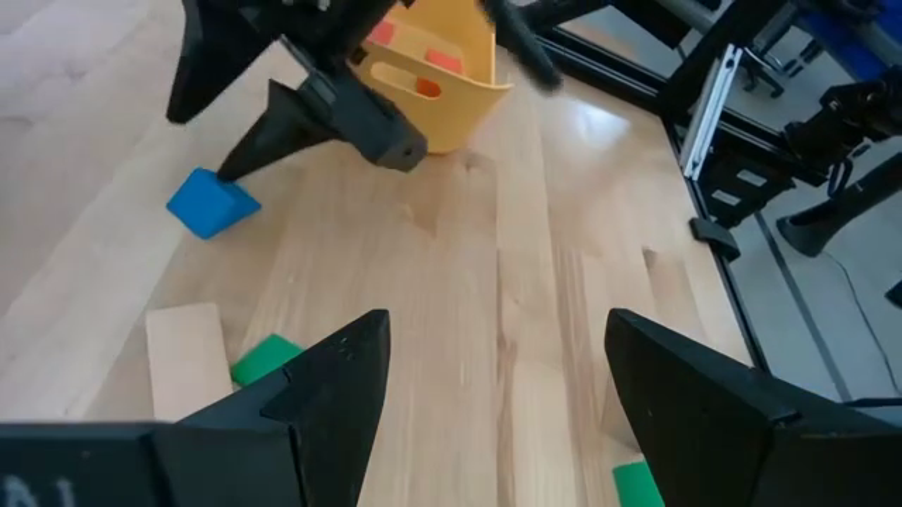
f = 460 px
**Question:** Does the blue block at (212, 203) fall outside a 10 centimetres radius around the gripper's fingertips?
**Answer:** yep

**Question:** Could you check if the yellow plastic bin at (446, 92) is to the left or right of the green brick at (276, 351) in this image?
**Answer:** right

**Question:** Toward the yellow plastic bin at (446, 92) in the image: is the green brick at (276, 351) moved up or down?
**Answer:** up

